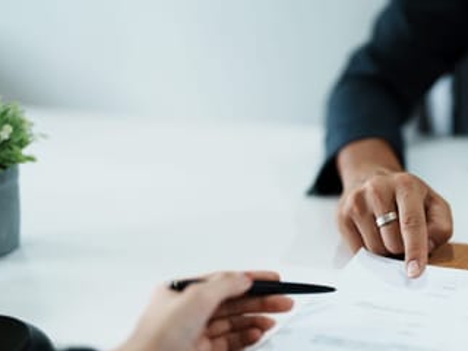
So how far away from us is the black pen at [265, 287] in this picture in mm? 1067 mm
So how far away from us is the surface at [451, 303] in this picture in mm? 1123 mm
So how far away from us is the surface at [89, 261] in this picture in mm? 1290 mm
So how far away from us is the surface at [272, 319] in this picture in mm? 1095 mm
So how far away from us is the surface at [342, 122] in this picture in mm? 1589 mm
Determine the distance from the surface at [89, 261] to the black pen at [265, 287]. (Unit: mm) 290 mm
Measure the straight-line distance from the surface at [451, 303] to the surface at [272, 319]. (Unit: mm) 149 mm
